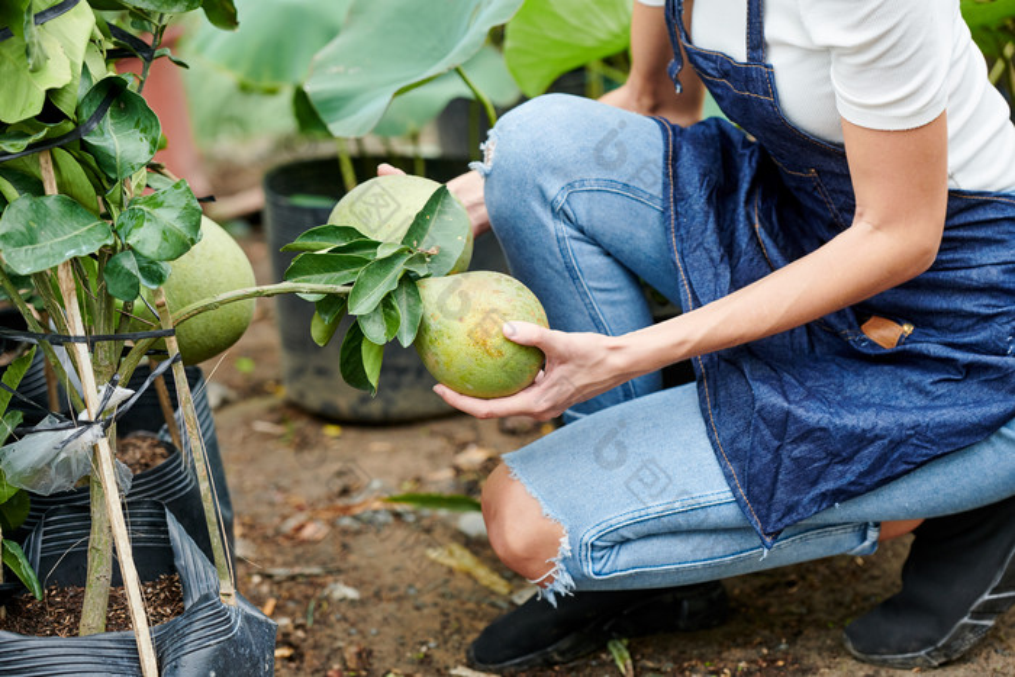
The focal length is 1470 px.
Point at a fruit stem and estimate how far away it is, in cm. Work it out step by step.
Pixel: (255, 295)
Opposite edges: (173, 315), (350, 286)
Size in the image = √((350 - 173)² + (315 - 286)²) = 179 px
True size ≈ 15.5 cm
Depth = focal length · true size / size in the image = 1470 · 15.5 / 179 = 127.3 cm
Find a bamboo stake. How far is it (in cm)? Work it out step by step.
Pixel: (199, 455)
Opposite edges: (158, 287), (231, 603)
Size in the image = √((231 - 158)² + (603 - 287)²) = 324 px
True size ≈ 28.4 cm
Depth = focal length · true size / size in the image = 1470 · 28.4 / 324 = 128.9 cm
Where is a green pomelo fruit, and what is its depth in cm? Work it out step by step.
Pixel: (200, 286)
Opposite edges: (189, 363), (222, 228)
Size in the image = √((222 - 189)² + (363 - 228)²) = 139 px
True size ≈ 13.7 cm
Depth = focal length · true size / size in the image = 1470 · 13.7 / 139 = 144.9 cm
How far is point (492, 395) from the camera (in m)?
1.397
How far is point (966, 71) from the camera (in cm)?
139.6
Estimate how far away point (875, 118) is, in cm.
130.0
